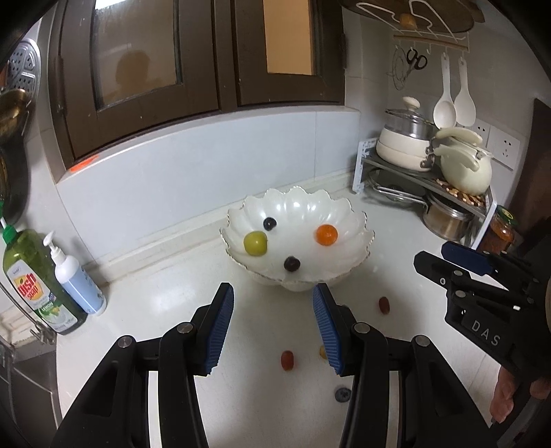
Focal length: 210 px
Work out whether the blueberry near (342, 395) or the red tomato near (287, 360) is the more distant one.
The red tomato.
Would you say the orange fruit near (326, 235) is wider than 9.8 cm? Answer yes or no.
No.
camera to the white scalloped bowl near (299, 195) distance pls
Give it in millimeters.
496 mm.
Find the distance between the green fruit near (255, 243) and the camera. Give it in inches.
15.3 in.
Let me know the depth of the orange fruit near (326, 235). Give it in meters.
0.412 m.
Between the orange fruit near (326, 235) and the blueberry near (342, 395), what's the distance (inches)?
11.5 in.
